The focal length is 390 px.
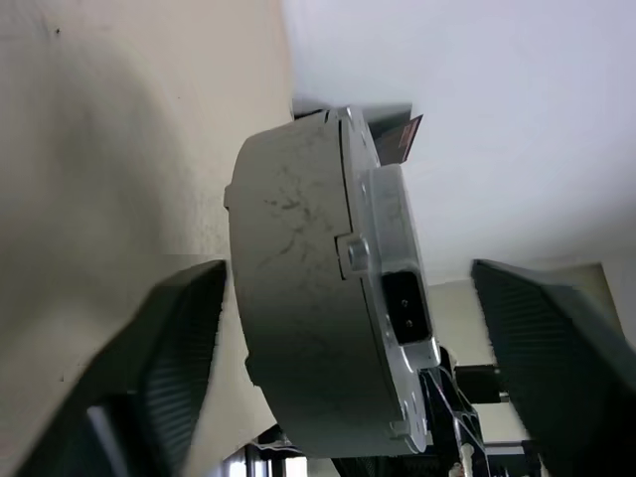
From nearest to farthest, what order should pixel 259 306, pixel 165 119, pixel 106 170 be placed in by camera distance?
1. pixel 259 306
2. pixel 106 170
3. pixel 165 119

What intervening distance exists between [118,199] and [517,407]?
0.150m

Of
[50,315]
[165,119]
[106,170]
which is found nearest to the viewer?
[50,315]

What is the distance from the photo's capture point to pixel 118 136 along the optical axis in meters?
0.159

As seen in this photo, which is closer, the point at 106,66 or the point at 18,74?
the point at 18,74

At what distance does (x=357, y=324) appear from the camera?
7.7 cm

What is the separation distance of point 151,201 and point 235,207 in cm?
10.7

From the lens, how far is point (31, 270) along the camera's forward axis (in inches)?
4.14

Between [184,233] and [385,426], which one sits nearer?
[385,426]

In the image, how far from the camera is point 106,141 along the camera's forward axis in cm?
15.1

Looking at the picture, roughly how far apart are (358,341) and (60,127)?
11.7cm

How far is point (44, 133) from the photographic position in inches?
4.62

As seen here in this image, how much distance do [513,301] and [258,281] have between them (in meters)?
0.054

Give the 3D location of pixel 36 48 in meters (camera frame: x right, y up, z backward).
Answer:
(-0.085, 0.060, -0.119)

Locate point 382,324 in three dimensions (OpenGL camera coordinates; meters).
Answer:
(0.014, -0.016, -0.079)

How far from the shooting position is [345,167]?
85 millimetres

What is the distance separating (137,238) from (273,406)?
0.346 feet

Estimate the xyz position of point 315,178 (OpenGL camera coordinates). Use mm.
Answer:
(0, 14, -85)

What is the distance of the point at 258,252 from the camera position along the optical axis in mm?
82

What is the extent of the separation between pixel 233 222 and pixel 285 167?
1.7 cm

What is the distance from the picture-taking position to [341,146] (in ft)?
0.291

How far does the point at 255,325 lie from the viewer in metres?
0.082

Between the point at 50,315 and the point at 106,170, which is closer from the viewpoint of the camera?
the point at 50,315
